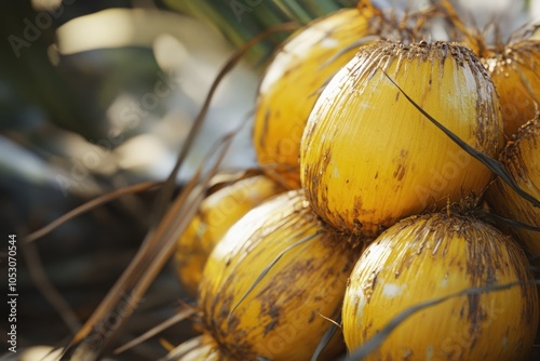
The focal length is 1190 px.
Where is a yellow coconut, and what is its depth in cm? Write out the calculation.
Location: (395, 136)
Edge pixels: (311, 203), (482, 67)
Size in the image = sqrt((482 - 311)**2 + (203 - 67)**2) = 218 px
Physical size ~ 19.0 cm
Depth = focal length * physical size / size in the image = 1190 * 19.0 / 218 = 103.7 cm
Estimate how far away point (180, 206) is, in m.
1.31
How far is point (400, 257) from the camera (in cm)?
99.8
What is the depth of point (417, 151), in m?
1.02
